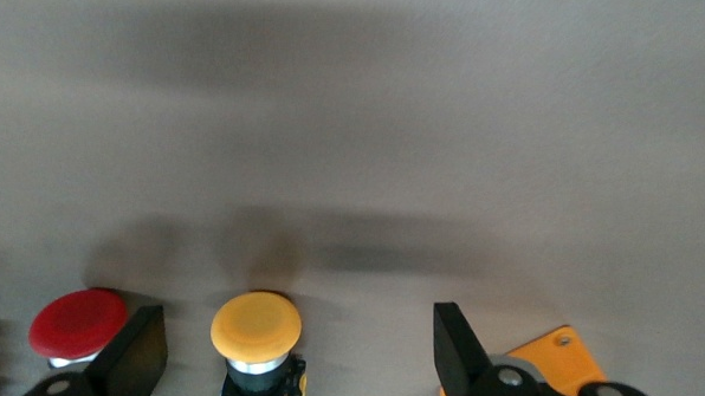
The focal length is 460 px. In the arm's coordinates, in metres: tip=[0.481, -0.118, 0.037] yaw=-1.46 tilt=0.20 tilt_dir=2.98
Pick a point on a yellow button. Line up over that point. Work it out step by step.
Yellow button: pixel (257, 325)
Where the gripper would land: (309, 247)
Gap right in the image ≈ -0.021 m
Gap up in the image ≈ -0.028 m
Image right, in the arm's axes = (cos(yaw), sin(yaw)) = (cos(-1.46), sin(-1.46)) = (0.111, -0.994)
Image up, in the arm's axes = (-sin(yaw), cos(yaw)) = (0.994, 0.111)
Move = gap right × image right + gap up × image up = -0.021 × (0.111, -0.994) + (-0.028) × (0.994, 0.111) = (-0.030, 0.018) m
Goal = tip + move = (0.481, -0.118) + (-0.030, 0.018) = (0.451, -0.100) m
Length of the move = √((-0.030)² + 0.018²) = 0.035 m
Lined up already (within 0.02 m)? 0.035 ≥ 0.02, so no
